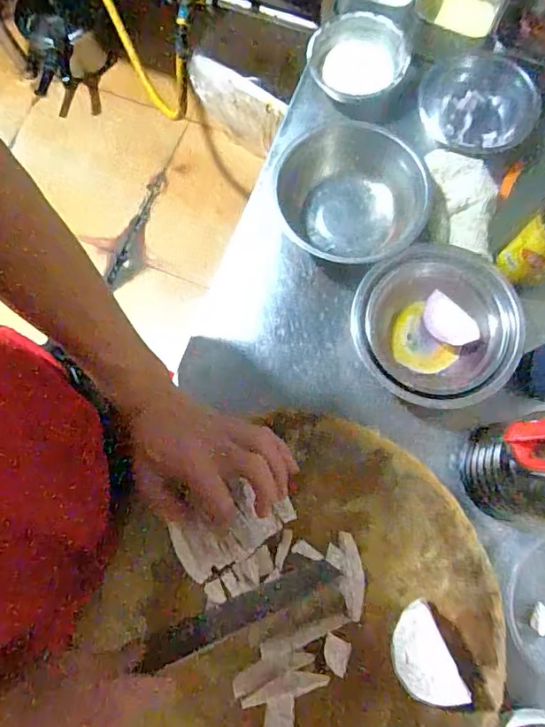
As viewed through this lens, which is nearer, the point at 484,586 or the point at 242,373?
the point at 484,586

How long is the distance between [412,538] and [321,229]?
0.386m

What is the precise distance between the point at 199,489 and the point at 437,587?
0.240 m

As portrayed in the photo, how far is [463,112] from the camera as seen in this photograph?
681 mm

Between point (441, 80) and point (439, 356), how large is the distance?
0.385 metres

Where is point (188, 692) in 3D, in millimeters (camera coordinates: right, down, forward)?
(-76, 297, 454)

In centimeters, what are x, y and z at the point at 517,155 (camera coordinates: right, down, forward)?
(31.0, -26.4, 64.0)

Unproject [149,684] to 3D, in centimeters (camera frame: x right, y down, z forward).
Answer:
(-10.9, 28.5, 44.9)

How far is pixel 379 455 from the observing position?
0.497m

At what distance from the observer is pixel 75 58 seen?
167.6 cm

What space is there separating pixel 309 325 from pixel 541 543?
0.351m

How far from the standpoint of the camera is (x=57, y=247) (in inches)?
15.23

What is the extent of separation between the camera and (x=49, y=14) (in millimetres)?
1598

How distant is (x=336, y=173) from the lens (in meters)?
0.656

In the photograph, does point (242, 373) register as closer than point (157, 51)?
Yes

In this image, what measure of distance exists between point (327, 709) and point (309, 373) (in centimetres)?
34.1

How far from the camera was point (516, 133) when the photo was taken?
0.639 meters

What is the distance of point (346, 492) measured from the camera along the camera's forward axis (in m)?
0.490

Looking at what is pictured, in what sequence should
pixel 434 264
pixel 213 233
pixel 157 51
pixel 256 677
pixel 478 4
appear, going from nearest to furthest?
pixel 256 677, pixel 434 264, pixel 478 4, pixel 157 51, pixel 213 233

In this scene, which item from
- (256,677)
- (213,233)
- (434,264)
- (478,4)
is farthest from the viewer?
(213,233)

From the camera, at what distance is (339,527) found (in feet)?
1.575

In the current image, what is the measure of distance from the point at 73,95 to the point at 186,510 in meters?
1.746

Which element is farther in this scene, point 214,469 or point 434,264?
point 434,264
